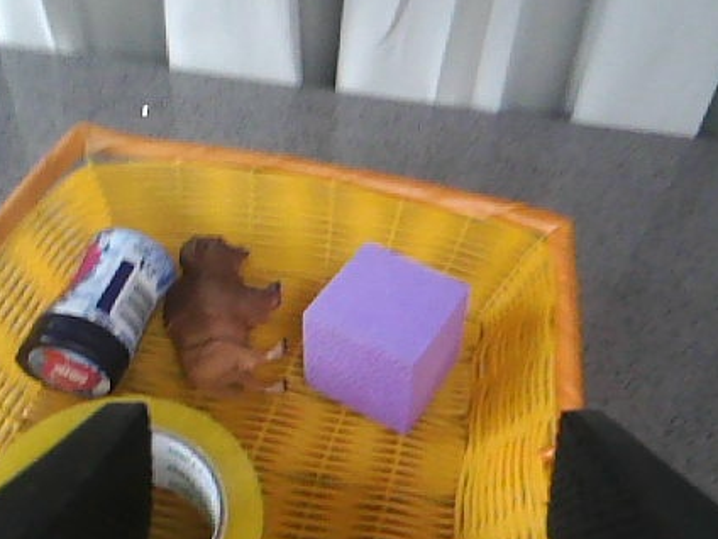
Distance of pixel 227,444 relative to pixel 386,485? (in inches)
3.4 in
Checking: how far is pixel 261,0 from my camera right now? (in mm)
607 mm
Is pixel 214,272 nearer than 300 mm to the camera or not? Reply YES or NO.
NO
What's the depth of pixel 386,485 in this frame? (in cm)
40.0 cm
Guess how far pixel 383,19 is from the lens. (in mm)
620 mm
